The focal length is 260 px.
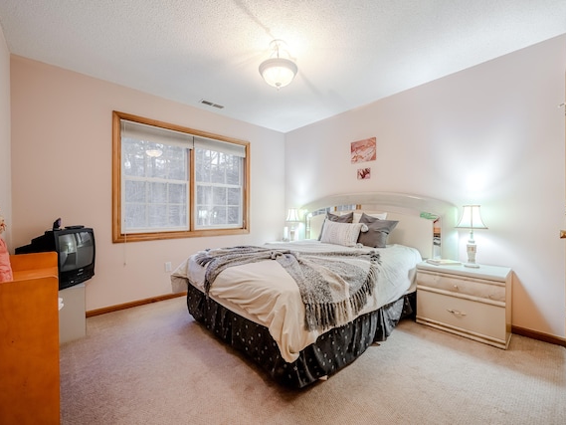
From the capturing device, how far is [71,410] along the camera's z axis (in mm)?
1487

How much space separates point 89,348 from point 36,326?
136cm

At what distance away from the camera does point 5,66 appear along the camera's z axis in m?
2.27

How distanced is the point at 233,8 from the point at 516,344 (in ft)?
11.7

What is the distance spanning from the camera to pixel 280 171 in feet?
16.0

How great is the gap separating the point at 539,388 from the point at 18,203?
14.6 ft

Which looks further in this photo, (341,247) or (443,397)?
(341,247)

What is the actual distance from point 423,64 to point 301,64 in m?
1.24

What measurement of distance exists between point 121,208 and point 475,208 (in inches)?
153

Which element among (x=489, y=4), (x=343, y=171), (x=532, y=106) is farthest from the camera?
(x=343, y=171)

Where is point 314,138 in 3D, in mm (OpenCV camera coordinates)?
(537, -1248, 4388)

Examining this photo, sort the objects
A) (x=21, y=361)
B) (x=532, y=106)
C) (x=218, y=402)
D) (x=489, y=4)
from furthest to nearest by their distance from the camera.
(x=532, y=106) → (x=489, y=4) → (x=218, y=402) → (x=21, y=361)

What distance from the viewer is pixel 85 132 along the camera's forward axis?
2856 mm

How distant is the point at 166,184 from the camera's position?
11.7ft

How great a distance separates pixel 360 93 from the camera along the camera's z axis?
10.8 ft

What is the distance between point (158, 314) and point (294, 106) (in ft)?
10.5

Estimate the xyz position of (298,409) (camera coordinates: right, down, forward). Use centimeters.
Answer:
(9, 113, 149)

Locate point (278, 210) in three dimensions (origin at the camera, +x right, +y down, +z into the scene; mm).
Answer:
(-96, -37, 4836)

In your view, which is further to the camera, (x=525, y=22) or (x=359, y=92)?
(x=359, y=92)

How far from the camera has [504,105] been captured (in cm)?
251

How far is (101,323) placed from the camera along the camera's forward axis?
265cm

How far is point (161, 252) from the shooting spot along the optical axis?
342cm

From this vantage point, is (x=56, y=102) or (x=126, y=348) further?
(x=56, y=102)
